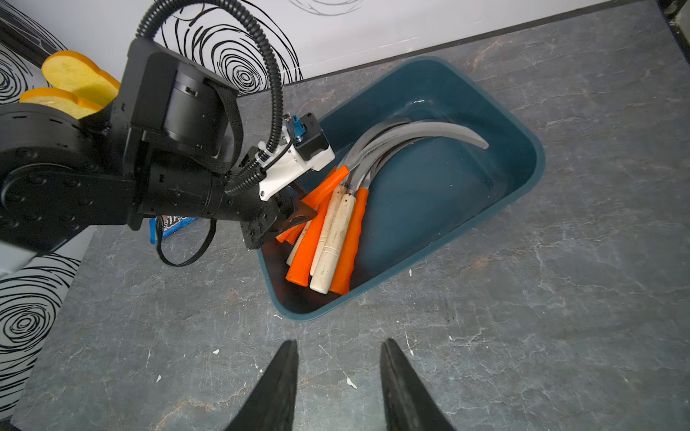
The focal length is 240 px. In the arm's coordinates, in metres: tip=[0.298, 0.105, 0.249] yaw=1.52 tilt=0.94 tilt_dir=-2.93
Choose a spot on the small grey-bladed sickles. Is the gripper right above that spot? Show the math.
Small grey-bladed sickles: at (335, 231)
Where the gripper would land: (403, 341)
Gap right in the image ~ -0.067 m
Gap up in the image ~ 0.120 m
Image right, in the arm's axes = (cos(yaw), sin(yaw)) = (cos(1.52), sin(1.52)) = (0.051, 0.999)
Image up, in the arm's axes = (-sin(yaw), cos(yaw)) = (-0.999, 0.051)
Move = gap right * image right + gap up * image up = -0.067 * (0.051, 0.999) + 0.120 * (-0.999, 0.051) = (-0.123, -0.061) m
Target = tip + move = (0.298, 0.105) + (-0.123, -0.061) = (0.175, 0.044) m
Distance to move = sqrt((-0.123)**2 + (-0.061)**2) = 0.137 m
Lined up (within 0.02 m)? 0.137 >= 0.02, so no
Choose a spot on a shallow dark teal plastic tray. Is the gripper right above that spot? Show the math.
Shallow dark teal plastic tray: at (447, 208)
Where the gripper would land: (403, 341)
Gap right in the image ~ 0.075 m
Gap up in the image ~ 0.154 m
Image right, in the arm's axes = (cos(yaw), sin(yaw)) = (cos(1.52), sin(1.52)) = (0.051, 0.999)
Image up, in the arm's axes = (-sin(yaw), cos(yaw)) = (-0.999, 0.051)
Move = gap right * image right + gap up * image up = 0.075 * (0.051, 0.999) + 0.154 * (-0.999, 0.051) = (-0.150, 0.083) m
Target = tip + move = (0.298, 0.105) + (-0.150, 0.083) = (0.148, 0.188) m
Distance to move = sqrt((-0.150)**2 + 0.083**2) = 0.171 m
Lined up (within 0.02 m)? 0.171 >= 0.02, so no
